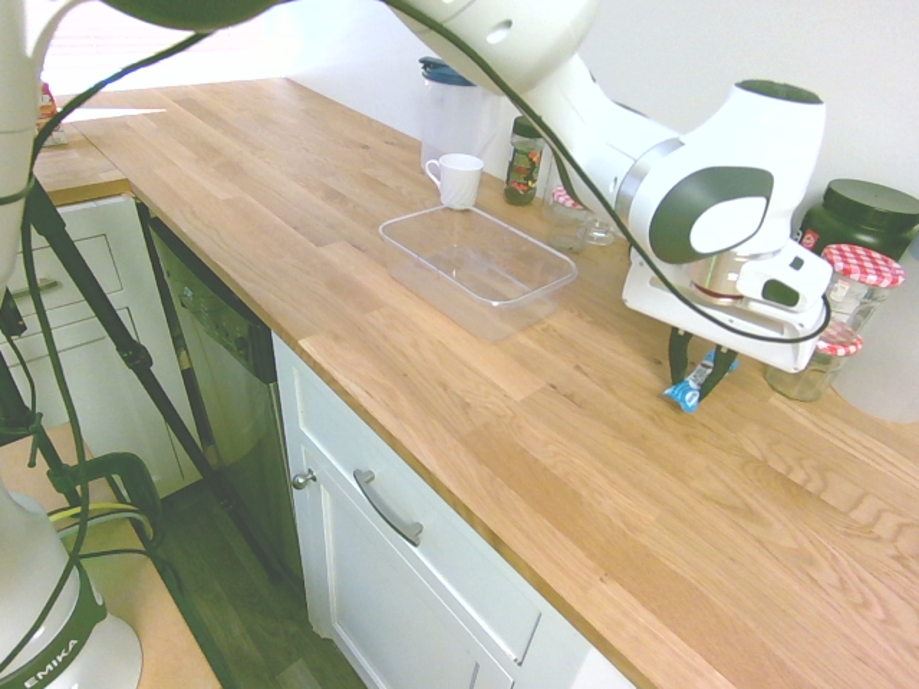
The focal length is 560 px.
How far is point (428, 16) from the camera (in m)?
0.297
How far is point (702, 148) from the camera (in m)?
0.419
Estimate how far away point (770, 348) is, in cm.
54.7
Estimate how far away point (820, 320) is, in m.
0.505
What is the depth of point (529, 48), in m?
0.295
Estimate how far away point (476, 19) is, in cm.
28.0
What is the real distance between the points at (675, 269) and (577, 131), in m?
0.184
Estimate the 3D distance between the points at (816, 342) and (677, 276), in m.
0.139
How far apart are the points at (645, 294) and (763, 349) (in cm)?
12.9
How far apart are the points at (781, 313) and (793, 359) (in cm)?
5.4
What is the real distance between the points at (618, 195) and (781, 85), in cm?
14.0
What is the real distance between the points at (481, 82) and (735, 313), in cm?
36.4
